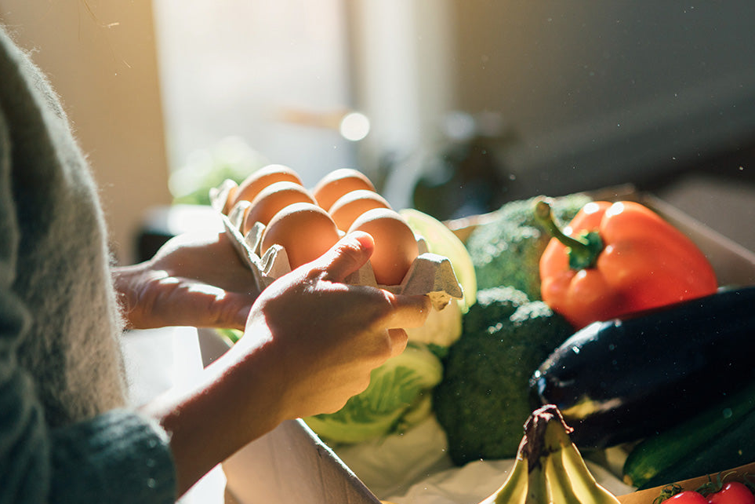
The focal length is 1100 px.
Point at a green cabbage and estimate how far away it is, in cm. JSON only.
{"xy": [385, 400], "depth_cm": 71.4}
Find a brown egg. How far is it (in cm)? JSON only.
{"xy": [300, 233], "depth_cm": 60.2}
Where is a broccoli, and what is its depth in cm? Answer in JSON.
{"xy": [494, 373], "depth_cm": 71.6}
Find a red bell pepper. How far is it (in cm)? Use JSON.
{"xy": [618, 264], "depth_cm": 74.3}
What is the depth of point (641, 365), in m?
0.69
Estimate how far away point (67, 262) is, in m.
0.47
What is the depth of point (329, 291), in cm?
52.9
